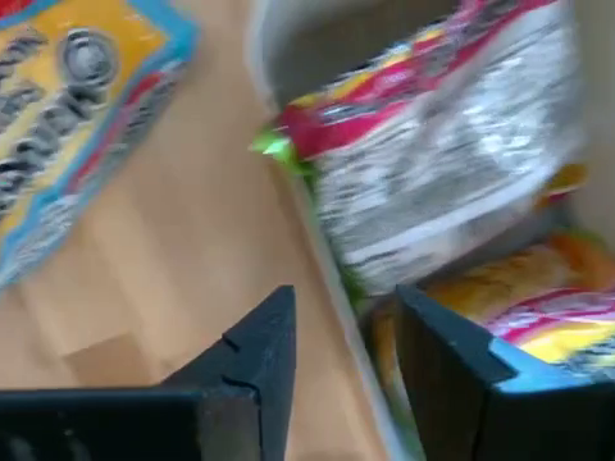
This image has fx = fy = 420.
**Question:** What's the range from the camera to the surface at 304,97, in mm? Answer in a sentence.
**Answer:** From where the picture was taken, the surface at 304,97 is about 138 millimetres away.

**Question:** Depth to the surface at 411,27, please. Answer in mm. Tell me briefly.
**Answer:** The surface at 411,27 is at a depth of 193 millimetres.

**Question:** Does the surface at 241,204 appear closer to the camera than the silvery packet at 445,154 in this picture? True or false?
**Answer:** false

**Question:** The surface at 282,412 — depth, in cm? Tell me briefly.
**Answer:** The depth of the surface at 282,412 is 7.7 centimetres.

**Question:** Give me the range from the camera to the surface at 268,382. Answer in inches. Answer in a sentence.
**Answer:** The camera sees the surface at 268,382 at a depth of 2.5 inches.

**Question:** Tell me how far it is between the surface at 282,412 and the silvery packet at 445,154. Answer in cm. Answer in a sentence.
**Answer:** A string stretched from the surface at 282,412 to the silvery packet at 445,154 would measure 11.1 centimetres.

